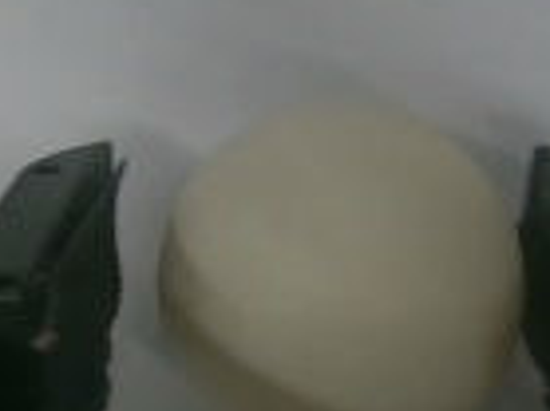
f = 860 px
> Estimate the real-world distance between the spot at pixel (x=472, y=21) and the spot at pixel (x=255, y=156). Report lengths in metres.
Taking depth into account, the spot at pixel (x=472, y=21) and the spot at pixel (x=255, y=156) are 0.06 metres apart.
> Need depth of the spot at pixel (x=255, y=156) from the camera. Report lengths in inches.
From the lens, the spot at pixel (x=255, y=156) is about 3 inches away.
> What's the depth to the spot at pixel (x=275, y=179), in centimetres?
The spot at pixel (x=275, y=179) has a depth from the camera of 8 centimetres.
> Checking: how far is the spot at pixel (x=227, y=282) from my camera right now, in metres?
From where the picture was taken, the spot at pixel (x=227, y=282) is about 0.09 metres away.
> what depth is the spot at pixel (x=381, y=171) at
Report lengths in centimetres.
The spot at pixel (x=381, y=171) appears at a camera distance of 8 centimetres.
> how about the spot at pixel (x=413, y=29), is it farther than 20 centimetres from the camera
no
